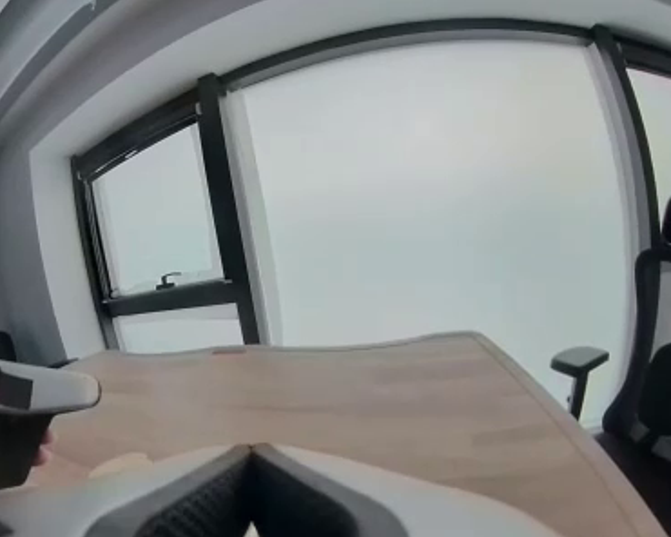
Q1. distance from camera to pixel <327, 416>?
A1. Roughly 39.7 centimetres.

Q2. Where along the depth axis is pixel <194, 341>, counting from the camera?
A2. Roughly 112.8 centimetres.

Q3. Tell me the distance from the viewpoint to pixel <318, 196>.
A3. Roughly 107.9 centimetres.

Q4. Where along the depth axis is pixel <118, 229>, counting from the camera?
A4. Roughly 114.4 centimetres.

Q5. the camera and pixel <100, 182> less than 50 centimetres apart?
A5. No.

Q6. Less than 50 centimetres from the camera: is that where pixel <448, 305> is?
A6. No.

